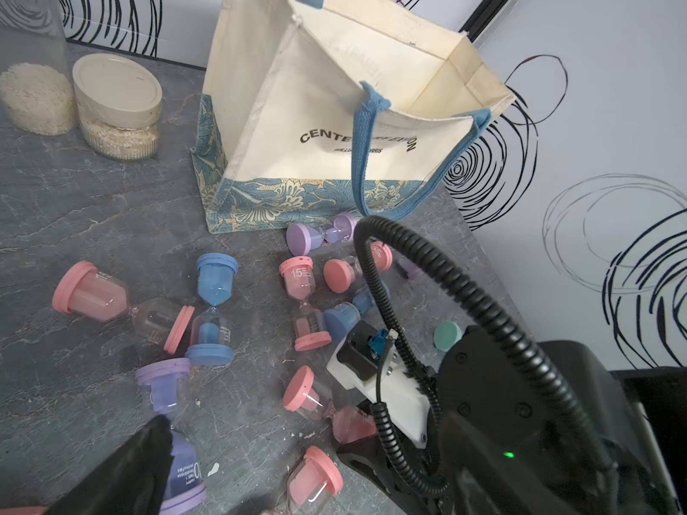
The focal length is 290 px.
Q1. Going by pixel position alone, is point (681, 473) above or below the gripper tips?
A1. below

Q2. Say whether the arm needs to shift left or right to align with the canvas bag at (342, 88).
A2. right

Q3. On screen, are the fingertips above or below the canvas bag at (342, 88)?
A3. below

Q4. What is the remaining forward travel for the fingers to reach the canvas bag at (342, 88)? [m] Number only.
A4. 0.187

